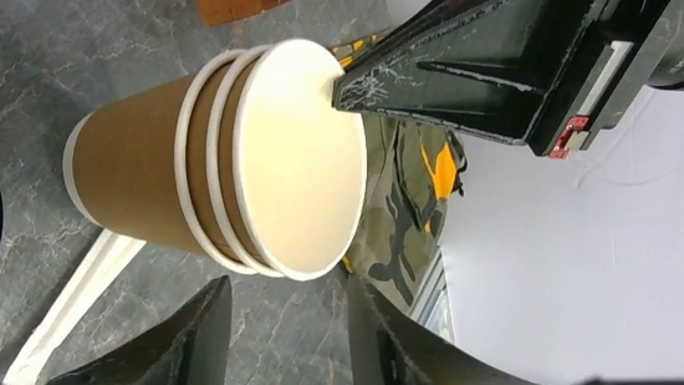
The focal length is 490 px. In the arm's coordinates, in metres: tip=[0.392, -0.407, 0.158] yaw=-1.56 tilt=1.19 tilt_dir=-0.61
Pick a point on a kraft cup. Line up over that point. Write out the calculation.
Kraft cup: pixel (292, 153)
Spot straight below the gripper: (40, 263)
Offset right in the image ≈ 0.040 m
Offset up in the image ≈ 0.047 m
Image right, in the arm's axes = (cos(yaw), sin(yaw)) = (cos(-1.56), sin(-1.56)) = (0.011, -1.000)
Image up, in the arm's axes = (-sin(yaw), cos(yaw)) = (1.000, 0.011)
Move = offset right · image right + offset up · image up = 0.040 · (0.011, -1.000) + 0.047 · (1.000, 0.011) = (0.047, -0.039) m
Goal = tip + move = (0.392, -0.407) + (0.047, -0.039) = (0.439, -0.446) m
Length of the move = √(0.047² + (-0.039)²) = 0.061 m
Already lined up (within 0.02 m)? 0.061 ≥ 0.02, so no
